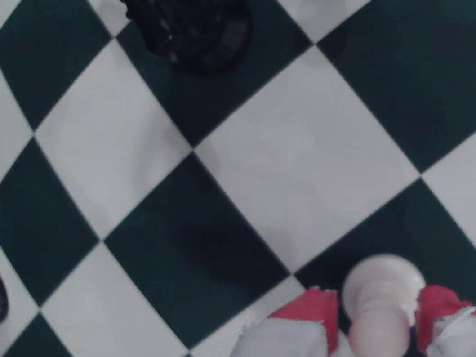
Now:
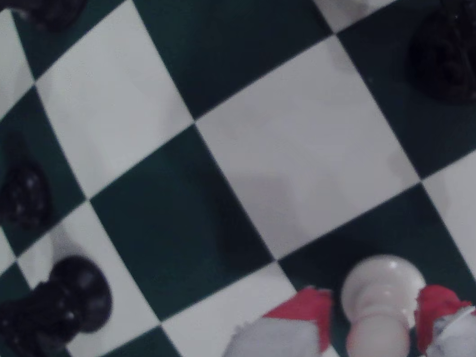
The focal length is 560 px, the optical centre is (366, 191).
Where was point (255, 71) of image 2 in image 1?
[67, 84]
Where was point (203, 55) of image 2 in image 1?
[34, 81]
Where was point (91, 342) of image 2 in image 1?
[1, 335]
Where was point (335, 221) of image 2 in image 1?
[136, 199]
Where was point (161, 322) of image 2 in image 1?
[39, 308]
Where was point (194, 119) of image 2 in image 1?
[34, 133]
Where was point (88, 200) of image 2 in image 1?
out of view
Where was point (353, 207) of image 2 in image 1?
[147, 184]
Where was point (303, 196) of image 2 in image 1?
[110, 181]
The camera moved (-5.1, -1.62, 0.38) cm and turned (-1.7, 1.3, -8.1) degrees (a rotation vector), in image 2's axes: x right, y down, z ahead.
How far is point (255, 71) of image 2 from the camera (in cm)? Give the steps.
In image 1: (67, 84)
Lens distortion: too large to triangulate
Depth by eye: about 11.4 cm
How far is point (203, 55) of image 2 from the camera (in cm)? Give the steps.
In image 1: (34, 81)
Lens distortion: too large to triangulate
Depth by eye: about 11.4 cm
